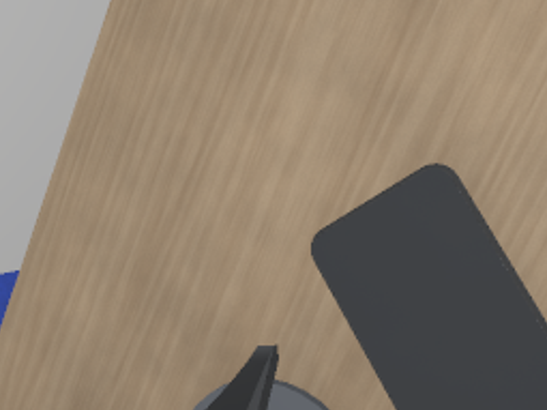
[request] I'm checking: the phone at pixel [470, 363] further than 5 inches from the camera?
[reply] Yep
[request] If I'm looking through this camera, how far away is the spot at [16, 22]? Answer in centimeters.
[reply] 60.7 centimeters
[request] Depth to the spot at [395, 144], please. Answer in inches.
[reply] 7.9 inches
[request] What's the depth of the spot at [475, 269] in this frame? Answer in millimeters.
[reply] 181 millimeters
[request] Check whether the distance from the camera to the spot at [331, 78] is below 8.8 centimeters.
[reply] Nope
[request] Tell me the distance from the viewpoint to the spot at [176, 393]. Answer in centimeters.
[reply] 25.9 centimeters
